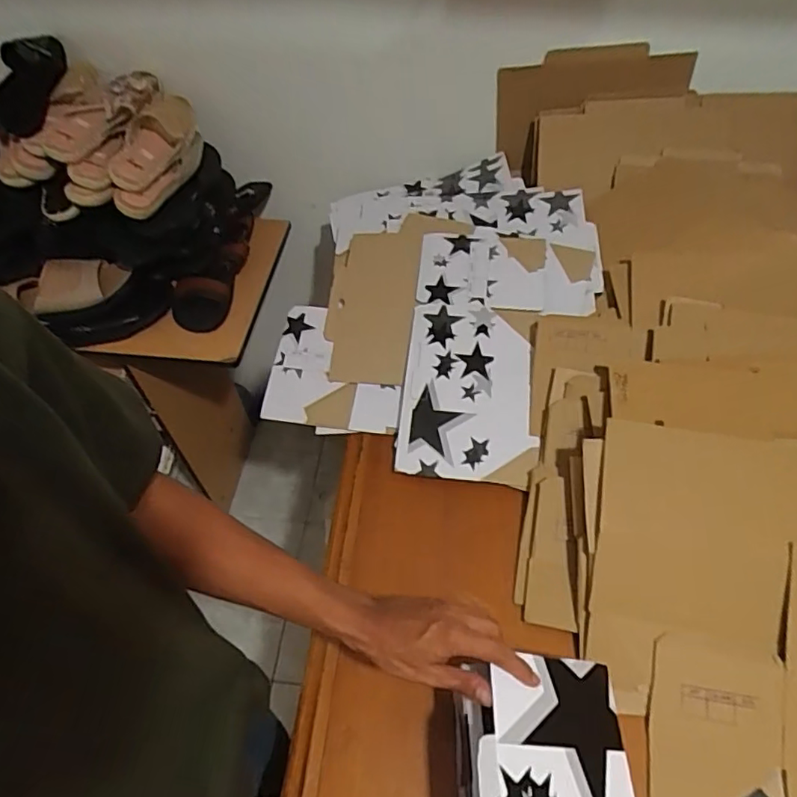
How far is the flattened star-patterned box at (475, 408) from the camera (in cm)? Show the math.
Opposite edges: (468, 306), (468, 481)
Physical span ≈ 26.0 cm
Span in pixels = 481 − 306 = 175 px
Focal length ≈ 580 px
Distance = focal length × physical span ÷ span in pixels = 580 × 26.0 ÷ 175 = 86.2 cm
